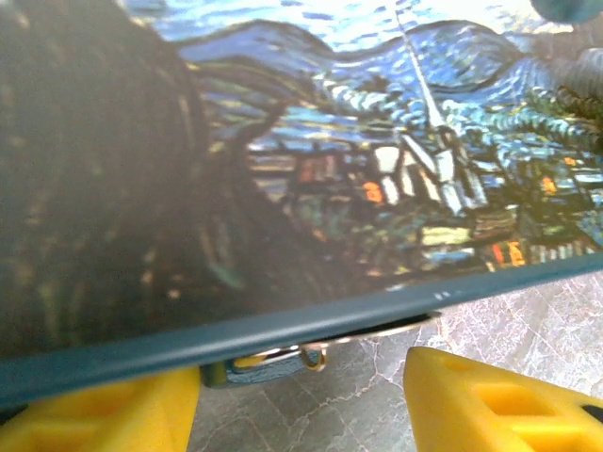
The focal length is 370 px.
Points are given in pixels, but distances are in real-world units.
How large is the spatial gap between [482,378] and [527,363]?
9.3 cm

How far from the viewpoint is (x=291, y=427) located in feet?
0.34

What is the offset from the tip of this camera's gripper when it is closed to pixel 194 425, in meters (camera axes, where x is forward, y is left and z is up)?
(0.000, 0.027, -0.016)

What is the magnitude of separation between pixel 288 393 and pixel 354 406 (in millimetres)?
22

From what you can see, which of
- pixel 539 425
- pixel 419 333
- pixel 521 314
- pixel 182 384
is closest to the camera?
pixel 539 425

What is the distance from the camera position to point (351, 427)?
0.11 meters

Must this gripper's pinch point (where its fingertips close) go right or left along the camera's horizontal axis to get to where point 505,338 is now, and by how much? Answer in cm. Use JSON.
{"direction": "right", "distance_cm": 8.1}

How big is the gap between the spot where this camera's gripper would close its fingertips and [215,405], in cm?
2.6

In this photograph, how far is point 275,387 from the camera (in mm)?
105

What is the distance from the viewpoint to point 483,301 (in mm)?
147

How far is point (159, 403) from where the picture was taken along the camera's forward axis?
0.07m

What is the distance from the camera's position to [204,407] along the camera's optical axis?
0.316 ft

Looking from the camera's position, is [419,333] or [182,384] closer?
[182,384]

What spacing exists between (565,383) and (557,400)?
4.39 inches

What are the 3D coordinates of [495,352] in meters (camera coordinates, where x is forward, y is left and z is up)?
(0.140, -0.076, -0.048)

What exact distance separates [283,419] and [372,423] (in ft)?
0.10

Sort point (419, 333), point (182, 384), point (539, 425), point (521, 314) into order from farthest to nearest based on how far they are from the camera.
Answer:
point (521, 314), point (419, 333), point (182, 384), point (539, 425)

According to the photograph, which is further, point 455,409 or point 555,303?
point 555,303

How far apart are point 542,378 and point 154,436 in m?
0.15

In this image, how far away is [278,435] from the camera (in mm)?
101

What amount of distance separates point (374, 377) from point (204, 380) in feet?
0.18

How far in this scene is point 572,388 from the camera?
0.15 m

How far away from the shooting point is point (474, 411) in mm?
61

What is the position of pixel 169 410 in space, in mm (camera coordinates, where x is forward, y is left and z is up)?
(74, 26, -37)

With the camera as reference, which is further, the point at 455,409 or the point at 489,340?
the point at 489,340

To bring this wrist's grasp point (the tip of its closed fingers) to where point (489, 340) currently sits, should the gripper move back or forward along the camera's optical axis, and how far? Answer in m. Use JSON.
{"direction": "forward", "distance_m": 0.048}

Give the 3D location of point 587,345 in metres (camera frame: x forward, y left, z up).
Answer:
(0.162, -0.128, -0.052)
